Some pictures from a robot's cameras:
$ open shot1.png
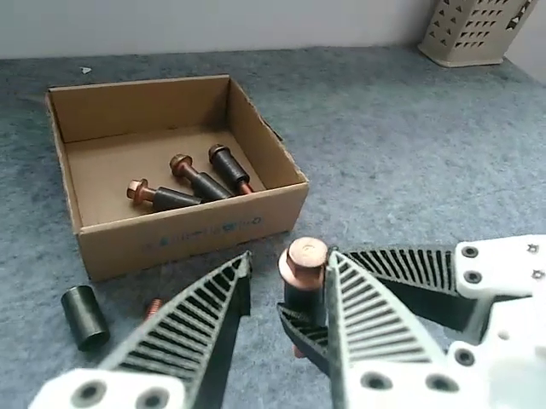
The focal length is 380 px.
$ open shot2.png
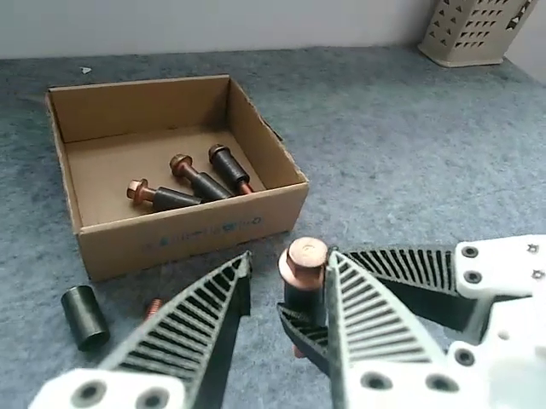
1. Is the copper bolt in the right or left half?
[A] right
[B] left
[B]
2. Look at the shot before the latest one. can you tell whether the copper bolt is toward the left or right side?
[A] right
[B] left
[B]
